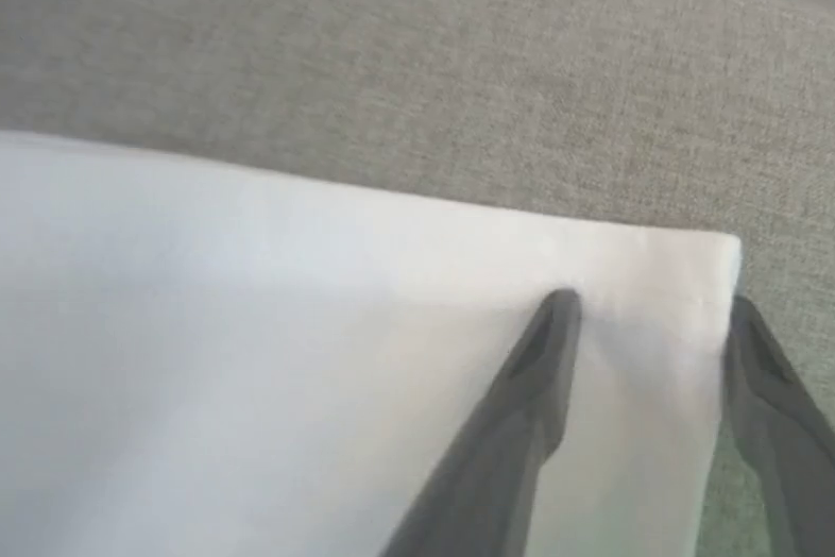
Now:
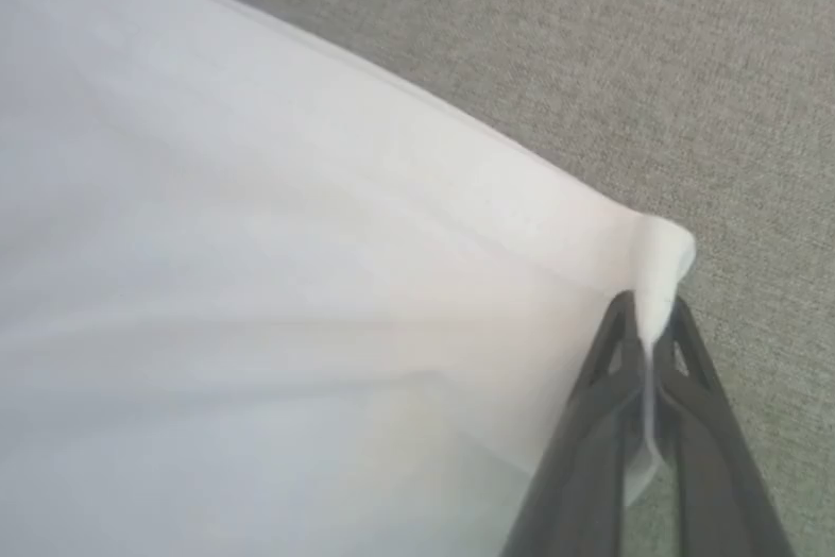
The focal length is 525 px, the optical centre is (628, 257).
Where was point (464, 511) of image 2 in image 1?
out of view
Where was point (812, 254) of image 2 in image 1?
out of view
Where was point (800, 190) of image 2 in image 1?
out of view
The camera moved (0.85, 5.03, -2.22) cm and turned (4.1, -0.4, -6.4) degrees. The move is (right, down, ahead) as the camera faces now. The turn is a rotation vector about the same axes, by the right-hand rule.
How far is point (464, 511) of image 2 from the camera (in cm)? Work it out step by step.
In image 1: out of view, so can't triangulate
Estimated depth ~ 9.9 cm
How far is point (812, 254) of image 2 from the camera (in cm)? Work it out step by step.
In image 1: out of view, so can't triangulate
Estimated depth ~ 11.8 cm
